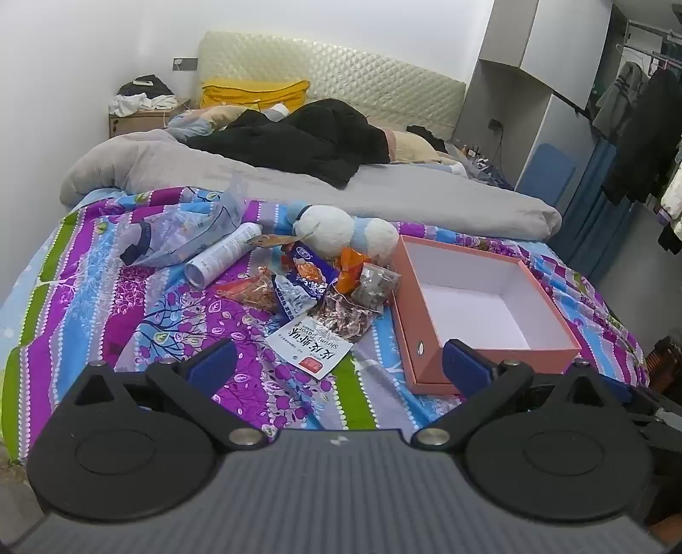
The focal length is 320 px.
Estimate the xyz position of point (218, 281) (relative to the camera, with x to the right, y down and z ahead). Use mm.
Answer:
(-243, 25, 606)

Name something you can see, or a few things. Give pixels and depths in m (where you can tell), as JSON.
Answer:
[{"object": "grey duvet", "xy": [298, 183], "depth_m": 0.913}, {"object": "white shrimp-flavour packet", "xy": [309, 345], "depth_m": 0.530}, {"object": "clear blue plastic bag", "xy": [184, 230]}, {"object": "open pink box", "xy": [481, 306], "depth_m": 0.727}, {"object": "white tube", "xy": [223, 252], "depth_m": 0.607}, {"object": "plush toy", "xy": [341, 230], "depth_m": 0.694}]

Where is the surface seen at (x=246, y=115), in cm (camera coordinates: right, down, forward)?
(-34.5, -55.7, 103.4)

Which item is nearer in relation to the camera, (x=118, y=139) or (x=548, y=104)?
(x=118, y=139)

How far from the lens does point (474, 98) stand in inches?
79.70

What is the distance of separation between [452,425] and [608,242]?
2827 millimetres

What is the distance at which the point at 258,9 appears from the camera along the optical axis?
1.492 metres

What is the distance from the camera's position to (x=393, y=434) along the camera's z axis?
0.060 m

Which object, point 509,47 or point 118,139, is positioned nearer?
point 118,139

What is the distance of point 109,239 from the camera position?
56.0 centimetres

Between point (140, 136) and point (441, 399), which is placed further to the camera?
point (140, 136)

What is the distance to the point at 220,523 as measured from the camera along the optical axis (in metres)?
0.035

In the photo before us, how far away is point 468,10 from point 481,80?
59.0 cm

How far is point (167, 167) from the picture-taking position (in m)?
0.767

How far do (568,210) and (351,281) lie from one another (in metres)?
2.627

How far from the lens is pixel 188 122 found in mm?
1052

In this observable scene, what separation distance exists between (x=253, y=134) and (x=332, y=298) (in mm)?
624

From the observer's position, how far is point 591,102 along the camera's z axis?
1.615 meters
